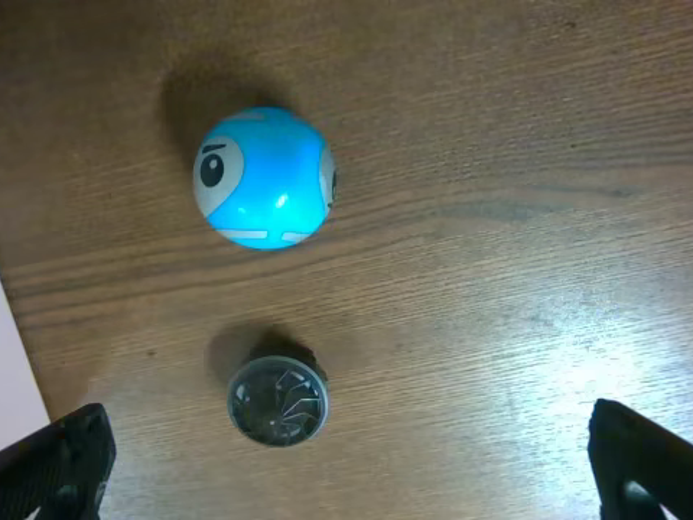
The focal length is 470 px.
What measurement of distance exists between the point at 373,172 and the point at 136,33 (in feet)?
0.426

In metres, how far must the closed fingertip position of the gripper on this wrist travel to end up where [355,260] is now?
0.154

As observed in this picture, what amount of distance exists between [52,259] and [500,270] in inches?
9.30

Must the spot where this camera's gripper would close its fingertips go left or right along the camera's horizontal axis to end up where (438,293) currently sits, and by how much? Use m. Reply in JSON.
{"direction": "right", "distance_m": 0.051}

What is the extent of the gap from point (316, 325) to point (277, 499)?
0.377 ft

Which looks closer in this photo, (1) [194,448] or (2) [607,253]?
(2) [607,253]

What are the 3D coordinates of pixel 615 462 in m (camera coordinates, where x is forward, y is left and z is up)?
(0.085, -0.049, -0.037)

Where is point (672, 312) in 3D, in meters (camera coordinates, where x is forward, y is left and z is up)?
(0.254, -0.175, -0.028)

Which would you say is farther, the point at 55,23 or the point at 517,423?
the point at 517,423

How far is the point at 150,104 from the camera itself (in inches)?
8.86

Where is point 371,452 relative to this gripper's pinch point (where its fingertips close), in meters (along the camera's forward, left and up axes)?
(0.179, -0.017, -0.078)

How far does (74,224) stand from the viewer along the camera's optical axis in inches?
9.41

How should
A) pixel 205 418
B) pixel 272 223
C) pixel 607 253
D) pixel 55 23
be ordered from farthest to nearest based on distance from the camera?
pixel 205 418 > pixel 607 253 > pixel 55 23 > pixel 272 223

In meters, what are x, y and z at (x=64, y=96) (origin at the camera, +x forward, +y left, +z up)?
(0.224, 0.137, 0.080)

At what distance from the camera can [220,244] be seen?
243 millimetres

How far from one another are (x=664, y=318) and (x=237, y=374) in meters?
0.230

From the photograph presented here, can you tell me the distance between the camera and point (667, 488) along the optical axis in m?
0.072

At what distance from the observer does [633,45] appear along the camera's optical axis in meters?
0.221

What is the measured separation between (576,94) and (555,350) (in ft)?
0.437

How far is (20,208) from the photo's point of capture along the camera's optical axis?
0.237 m

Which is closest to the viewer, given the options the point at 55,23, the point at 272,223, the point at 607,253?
the point at 272,223

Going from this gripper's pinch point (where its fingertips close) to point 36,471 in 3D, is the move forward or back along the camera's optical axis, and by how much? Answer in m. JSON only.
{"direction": "back", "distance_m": 0.021}

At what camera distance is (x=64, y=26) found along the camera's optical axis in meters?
0.216

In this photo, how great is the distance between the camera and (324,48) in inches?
8.65

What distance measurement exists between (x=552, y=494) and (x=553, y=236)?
159 mm

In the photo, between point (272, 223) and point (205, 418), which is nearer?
point (272, 223)

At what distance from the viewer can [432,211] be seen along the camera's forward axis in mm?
239
